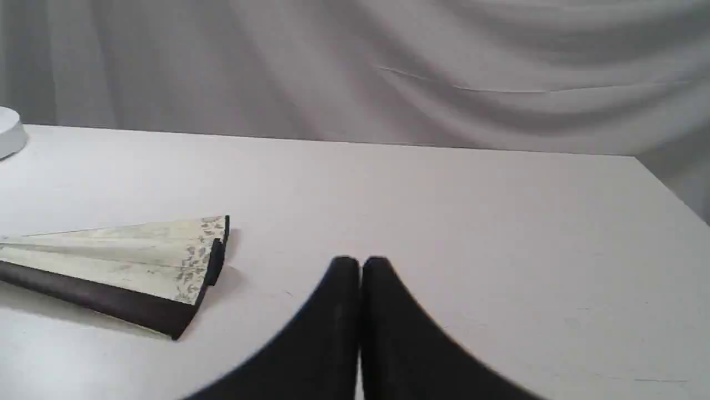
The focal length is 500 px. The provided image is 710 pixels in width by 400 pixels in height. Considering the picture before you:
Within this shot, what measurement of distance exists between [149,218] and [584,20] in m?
1.322

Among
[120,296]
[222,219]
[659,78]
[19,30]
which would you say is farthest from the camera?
[659,78]

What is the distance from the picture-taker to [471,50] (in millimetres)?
1450

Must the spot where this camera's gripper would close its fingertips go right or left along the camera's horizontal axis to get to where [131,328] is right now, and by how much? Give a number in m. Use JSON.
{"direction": "left", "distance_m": 0.170}

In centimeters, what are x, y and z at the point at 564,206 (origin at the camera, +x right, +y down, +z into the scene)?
(23.0, 3.9, 56.8)

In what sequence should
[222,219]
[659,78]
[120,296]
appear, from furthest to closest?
[659,78]
[222,219]
[120,296]

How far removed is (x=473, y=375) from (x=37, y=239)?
1.656ft

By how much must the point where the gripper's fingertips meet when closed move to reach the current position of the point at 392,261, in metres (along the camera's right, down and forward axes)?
(0.030, 0.053, 0.341)

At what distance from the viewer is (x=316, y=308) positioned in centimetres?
8.9

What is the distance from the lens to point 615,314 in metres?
0.415

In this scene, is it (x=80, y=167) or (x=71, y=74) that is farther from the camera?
(x=71, y=74)

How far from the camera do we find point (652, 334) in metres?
0.396

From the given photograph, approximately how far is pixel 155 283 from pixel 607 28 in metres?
1.419

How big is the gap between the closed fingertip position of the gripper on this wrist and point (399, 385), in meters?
0.058

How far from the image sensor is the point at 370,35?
142.3 cm

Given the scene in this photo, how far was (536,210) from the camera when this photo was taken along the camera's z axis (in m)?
0.558

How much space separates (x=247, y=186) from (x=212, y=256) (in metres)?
0.158

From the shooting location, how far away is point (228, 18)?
1.387 metres

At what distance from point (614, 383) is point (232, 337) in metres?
0.273

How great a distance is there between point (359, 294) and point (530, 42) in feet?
4.856

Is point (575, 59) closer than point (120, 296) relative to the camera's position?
No

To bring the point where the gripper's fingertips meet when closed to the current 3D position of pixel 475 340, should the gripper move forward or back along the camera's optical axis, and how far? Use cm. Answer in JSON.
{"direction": "forward", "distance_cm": 26.1}

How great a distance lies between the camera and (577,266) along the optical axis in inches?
18.52

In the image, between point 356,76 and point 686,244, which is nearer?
point 686,244

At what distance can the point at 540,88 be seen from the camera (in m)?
1.499

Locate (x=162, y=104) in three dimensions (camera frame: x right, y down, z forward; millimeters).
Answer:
(-583, -197, 1488)

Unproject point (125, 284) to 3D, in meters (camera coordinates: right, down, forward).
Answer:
(-0.188, 0.090, 0.407)
